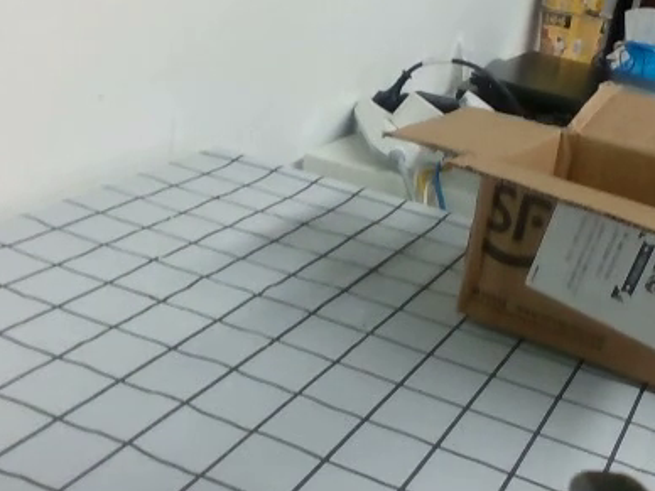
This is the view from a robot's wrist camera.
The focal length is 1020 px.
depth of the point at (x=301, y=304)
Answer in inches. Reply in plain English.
Seen from the camera, the point at (x=301, y=304) lies at a depth of 23.9 in.
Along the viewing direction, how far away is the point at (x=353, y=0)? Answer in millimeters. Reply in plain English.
From the lens, the point at (x=353, y=0) is about 1025 mm away.
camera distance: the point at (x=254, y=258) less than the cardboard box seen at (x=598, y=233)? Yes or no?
no
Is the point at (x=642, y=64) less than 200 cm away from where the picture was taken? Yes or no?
yes
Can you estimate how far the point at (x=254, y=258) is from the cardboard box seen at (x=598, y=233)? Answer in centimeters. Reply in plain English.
The point at (x=254, y=258) lies at a distance from the cardboard box seen at (x=598, y=233) of about 23.7 cm.
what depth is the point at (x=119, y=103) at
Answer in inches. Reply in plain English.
The point at (x=119, y=103) appears at a camera distance of 29.2 in.
